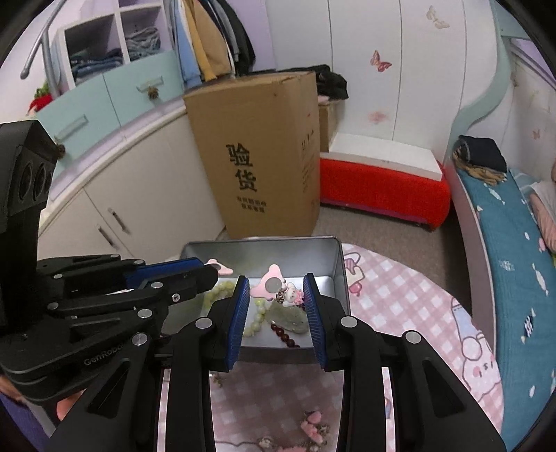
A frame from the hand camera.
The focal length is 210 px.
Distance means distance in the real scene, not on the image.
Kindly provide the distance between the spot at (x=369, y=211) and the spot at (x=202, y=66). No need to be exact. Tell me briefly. Close to 1222 millimeters.
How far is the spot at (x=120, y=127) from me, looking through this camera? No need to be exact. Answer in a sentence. It's 578 millimeters away.
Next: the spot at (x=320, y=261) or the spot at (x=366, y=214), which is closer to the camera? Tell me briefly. The spot at (x=320, y=261), it seems.
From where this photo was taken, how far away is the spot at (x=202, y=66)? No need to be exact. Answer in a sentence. The camera is 685 millimeters from the spot at (x=202, y=66).
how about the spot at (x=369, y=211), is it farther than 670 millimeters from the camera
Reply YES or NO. YES
